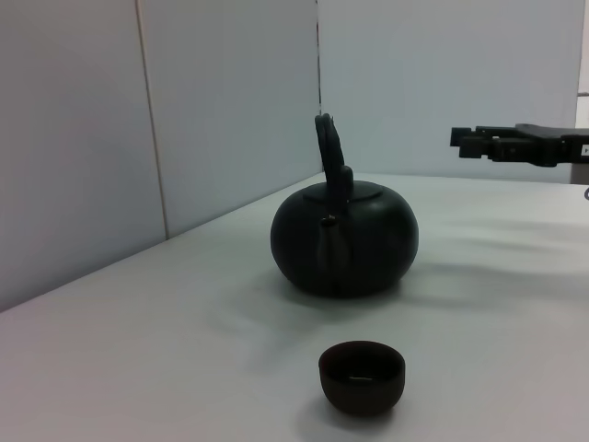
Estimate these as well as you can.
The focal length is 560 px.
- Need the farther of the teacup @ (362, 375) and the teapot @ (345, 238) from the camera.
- The teapot
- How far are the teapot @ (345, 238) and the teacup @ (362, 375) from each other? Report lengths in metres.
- Roughly 0.127 m
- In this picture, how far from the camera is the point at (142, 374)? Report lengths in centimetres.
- Roughly 39.6 cm
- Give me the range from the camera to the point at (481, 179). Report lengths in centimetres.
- Roughly 89.4 cm
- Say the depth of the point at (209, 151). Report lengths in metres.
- Roughly 0.745 m
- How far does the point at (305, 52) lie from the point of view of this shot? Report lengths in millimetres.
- Roughly 927 mm
